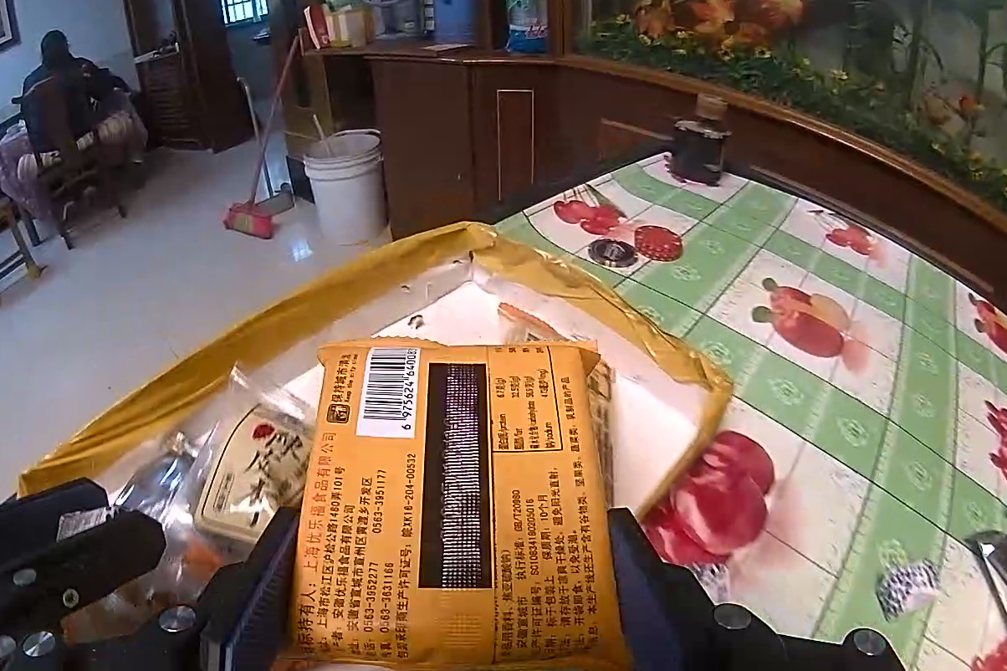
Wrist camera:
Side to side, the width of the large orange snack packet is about 0.067 m.
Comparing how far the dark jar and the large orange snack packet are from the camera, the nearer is the large orange snack packet.
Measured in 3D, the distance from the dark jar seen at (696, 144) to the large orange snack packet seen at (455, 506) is 0.494 m.
